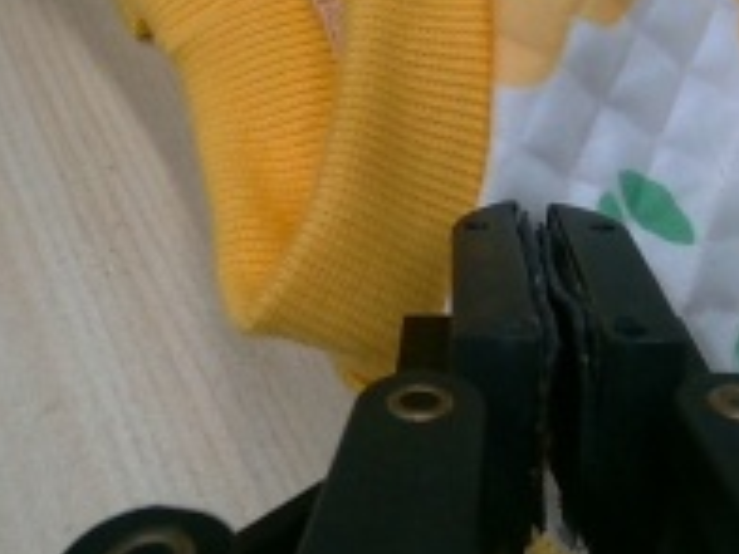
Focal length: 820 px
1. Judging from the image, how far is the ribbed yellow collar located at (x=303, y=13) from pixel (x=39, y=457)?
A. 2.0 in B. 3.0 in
B
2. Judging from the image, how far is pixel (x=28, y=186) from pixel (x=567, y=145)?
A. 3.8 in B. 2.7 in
A
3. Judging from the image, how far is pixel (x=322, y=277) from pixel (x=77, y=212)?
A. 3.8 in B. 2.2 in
B
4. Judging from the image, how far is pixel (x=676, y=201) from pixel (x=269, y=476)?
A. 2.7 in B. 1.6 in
A
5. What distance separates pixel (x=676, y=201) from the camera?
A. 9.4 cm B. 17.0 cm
A
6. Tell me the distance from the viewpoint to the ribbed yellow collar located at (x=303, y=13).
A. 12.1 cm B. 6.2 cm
A
